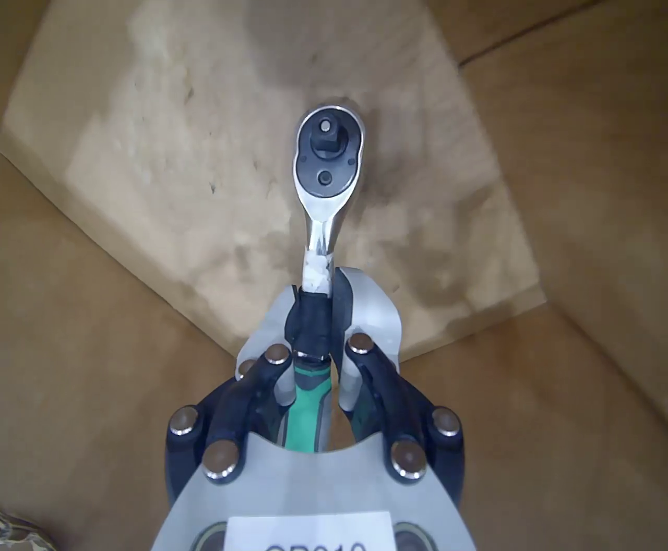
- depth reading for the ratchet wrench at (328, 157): 3.5 in
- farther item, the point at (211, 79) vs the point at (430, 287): the point at (430, 287)
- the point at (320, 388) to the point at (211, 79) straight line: 6.2 in
